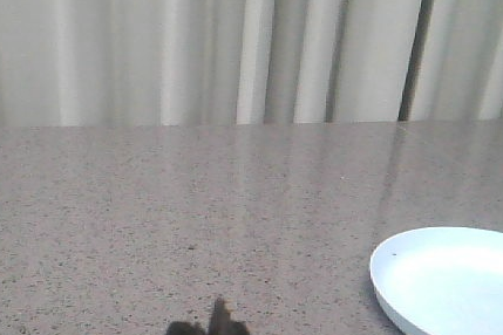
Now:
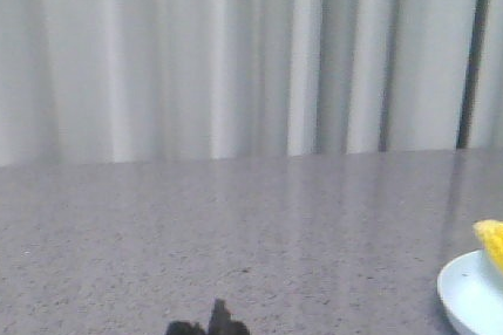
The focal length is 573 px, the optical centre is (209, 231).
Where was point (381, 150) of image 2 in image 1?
[327, 121]
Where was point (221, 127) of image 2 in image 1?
[170, 93]
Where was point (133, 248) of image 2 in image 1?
[80, 223]
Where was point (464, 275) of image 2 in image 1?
[394, 255]
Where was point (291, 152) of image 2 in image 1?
[240, 121]
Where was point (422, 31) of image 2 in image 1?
[370, 2]
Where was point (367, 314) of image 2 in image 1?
[304, 293]
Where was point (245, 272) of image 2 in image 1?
[191, 249]
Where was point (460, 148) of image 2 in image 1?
[401, 120]
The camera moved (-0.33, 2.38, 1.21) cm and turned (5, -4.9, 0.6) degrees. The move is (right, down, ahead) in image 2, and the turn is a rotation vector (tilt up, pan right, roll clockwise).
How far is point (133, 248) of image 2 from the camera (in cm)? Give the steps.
Match in image 1: (80, 223)
Lens distortion: small
With the camera's turn undone = (80, 223) rotated by (-5, 4.9, -0.6) degrees = (131, 274)
Disparity in y = 274 − 248 = 26 px
Pixels from centre = 274 − 231 = 43 px
Depth = (focal length × move down − pixels from centre × move ahead) / disparity = (573 × 2.38 − 43 × 1.21) / 26 = (1363.74 − 52.03) / 26 = 1311.71 / 26 = 50.5 cm
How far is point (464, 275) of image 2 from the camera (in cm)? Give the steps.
Match in image 1: (394, 255)
Lens distortion: small
With the camera's turn undone = (394, 255) rotated by (-5, 4.9, -0.6) degrees = (452, 305)
Disparity in y = 305 − 275 = 30 px
Pixels from centre = 305 − 231 = 74 px
Depth = (focal length × move down − pixels from centre × move ahead) / disparity = (573 × 2.38 − 74 × 1.21) / 30 = (1363.74 − 89.54) / 30 = 1274.2 / 30 = 42.5 cm
